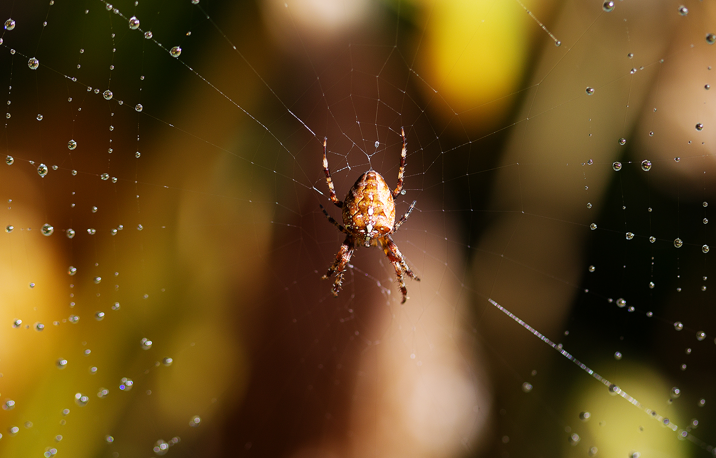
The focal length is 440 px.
[request] From the camera's point of view, is the spot at pixel [602, 104] more than 4 inches away? Return a boolean.
[reply] false
[request] How far off is the spider at [369, 220] from whoever took this picture?
[reply] About 2.5 inches from the camera.
[request] What's the as-the-crow-flies distance from the spider at [369, 220] to the spot at pixel [602, 104]?
[reply] My estimate is 1.4 inches.
[request] Need depth of the spot at pixel [605, 264] from the camera.
[reply] Somewhere near 2.6 inches.
